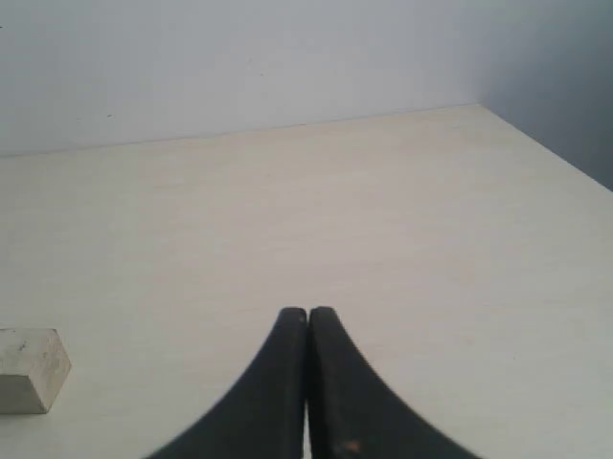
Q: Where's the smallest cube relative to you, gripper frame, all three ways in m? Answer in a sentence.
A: To land the fingertips on the smallest cube, translate the gripper 0.167 m left, 0.123 m down and 0.141 m forward.
